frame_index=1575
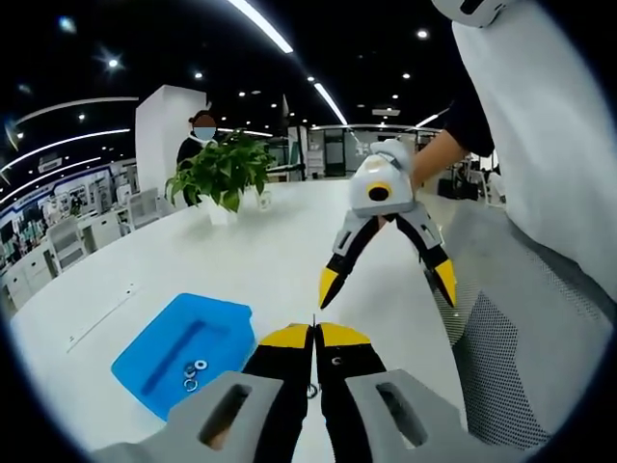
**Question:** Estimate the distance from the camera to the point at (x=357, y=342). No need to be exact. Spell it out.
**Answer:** Eight centimetres

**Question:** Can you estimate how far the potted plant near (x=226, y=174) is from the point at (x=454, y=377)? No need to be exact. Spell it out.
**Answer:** Sixty-six centimetres

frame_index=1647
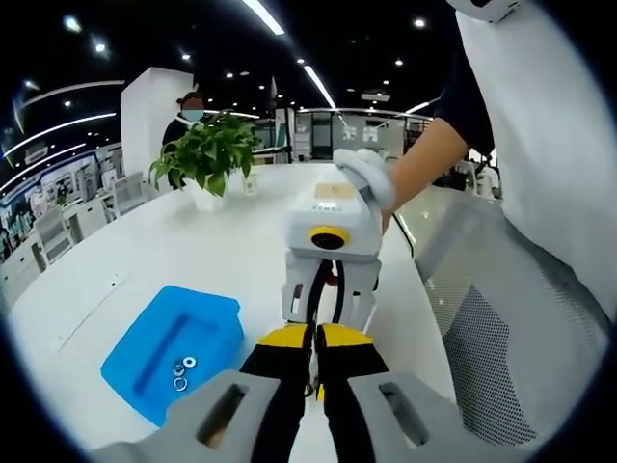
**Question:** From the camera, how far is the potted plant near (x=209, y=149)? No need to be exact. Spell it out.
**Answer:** Fifty centimetres

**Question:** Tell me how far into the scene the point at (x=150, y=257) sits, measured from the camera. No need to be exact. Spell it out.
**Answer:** Thirty-seven centimetres

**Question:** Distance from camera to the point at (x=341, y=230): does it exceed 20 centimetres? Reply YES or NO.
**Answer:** NO

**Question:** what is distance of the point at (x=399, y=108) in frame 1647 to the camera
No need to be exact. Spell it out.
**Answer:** Four hundred eighty-three centimetres

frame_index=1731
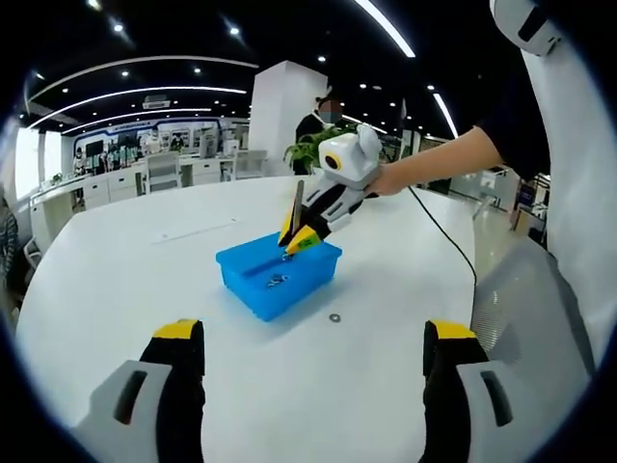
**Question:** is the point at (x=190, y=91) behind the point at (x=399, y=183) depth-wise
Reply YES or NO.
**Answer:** YES

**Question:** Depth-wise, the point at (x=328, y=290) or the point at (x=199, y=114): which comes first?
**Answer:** The point at (x=328, y=290)

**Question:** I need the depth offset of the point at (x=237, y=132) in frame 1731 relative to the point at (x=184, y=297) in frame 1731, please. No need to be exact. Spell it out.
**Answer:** Five hundred ten centimetres

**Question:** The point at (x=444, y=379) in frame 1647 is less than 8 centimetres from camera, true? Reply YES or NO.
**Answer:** NO

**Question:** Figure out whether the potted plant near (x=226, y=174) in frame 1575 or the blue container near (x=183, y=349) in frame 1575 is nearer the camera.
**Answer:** The blue container

